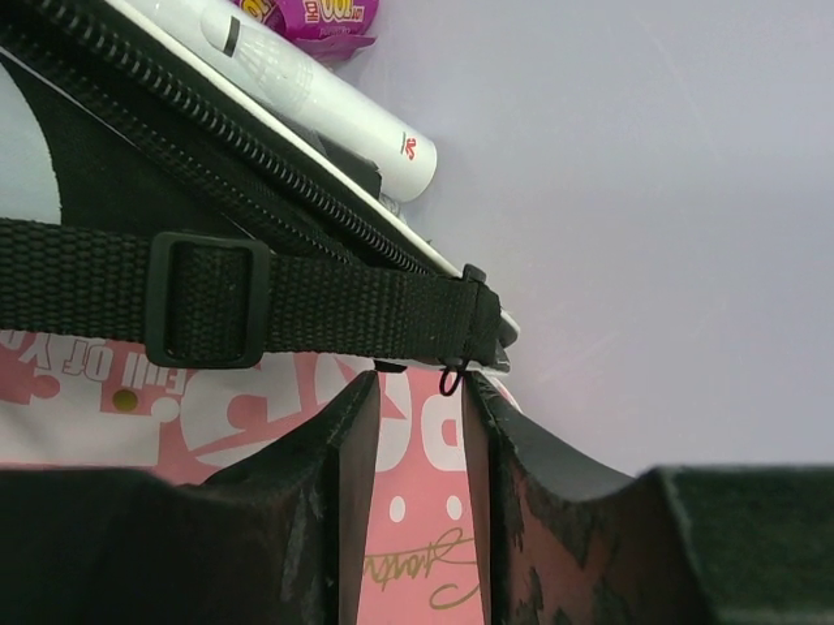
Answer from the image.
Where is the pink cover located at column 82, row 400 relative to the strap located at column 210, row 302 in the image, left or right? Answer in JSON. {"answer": "left"}
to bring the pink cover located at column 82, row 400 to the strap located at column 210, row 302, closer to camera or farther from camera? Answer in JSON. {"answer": "closer"}
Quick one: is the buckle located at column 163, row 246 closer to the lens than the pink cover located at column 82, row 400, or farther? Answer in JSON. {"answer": "closer"}
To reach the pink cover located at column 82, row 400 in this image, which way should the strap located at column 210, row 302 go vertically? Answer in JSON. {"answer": "down"}
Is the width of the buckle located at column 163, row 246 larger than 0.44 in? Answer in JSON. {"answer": true}
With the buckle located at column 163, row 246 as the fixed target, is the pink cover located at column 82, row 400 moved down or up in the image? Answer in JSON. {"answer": "up"}
